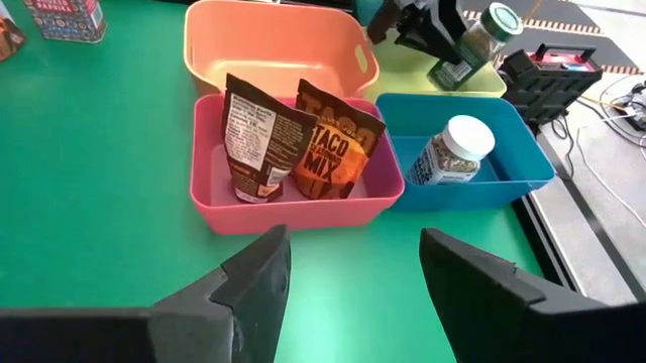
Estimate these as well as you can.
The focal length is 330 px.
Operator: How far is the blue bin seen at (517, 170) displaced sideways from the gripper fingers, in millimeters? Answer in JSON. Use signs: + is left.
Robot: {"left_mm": -218}
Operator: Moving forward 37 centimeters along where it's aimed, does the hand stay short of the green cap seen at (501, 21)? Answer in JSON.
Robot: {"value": false}
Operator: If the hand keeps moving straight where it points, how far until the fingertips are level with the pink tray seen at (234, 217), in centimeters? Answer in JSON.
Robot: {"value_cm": 14.9}
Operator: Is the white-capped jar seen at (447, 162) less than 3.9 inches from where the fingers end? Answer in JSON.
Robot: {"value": false}
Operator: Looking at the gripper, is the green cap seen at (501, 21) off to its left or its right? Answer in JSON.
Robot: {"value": "right"}
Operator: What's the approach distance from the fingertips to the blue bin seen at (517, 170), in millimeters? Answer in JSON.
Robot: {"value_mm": 280}
